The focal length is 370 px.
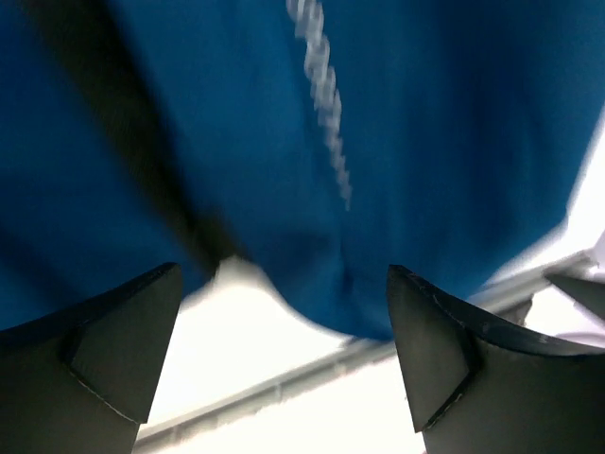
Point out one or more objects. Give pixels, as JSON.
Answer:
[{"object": "black zipper strip", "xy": [142, 142]}]

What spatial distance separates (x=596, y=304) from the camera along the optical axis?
0.26m

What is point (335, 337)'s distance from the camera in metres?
0.32

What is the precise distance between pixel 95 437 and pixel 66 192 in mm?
102

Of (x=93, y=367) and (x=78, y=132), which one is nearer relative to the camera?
(x=93, y=367)

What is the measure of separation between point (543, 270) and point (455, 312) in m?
0.50

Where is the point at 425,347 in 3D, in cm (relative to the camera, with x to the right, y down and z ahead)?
(3.6, 3.3, 10.3)

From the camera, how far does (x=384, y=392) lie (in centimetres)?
43.5

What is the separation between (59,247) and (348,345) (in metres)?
0.25

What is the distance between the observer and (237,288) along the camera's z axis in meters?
0.23

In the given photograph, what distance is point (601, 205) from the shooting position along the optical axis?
47.2 centimetres

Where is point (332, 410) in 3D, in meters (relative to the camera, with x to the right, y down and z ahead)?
(0.039, 0.190, 0.390)

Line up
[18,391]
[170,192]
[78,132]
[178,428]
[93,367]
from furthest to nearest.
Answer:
[178,428] > [170,192] > [78,132] > [93,367] > [18,391]

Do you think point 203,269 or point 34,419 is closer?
point 34,419

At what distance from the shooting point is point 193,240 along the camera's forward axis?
18.8 centimetres

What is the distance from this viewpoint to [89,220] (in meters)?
0.16

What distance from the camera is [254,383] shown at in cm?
29.7

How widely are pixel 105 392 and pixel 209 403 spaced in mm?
210
